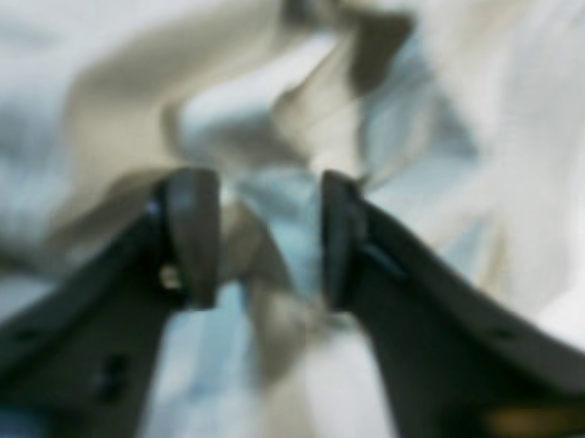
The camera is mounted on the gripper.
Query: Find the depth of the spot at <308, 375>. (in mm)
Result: roughly 123 millimeters
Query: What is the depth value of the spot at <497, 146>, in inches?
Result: roughly 4.9 inches
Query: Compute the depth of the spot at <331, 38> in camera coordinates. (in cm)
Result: roughly 11.9 centimeters
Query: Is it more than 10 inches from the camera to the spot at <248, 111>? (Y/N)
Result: N
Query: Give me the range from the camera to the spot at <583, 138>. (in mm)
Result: roughly 135 millimeters
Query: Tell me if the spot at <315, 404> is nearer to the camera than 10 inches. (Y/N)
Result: Y
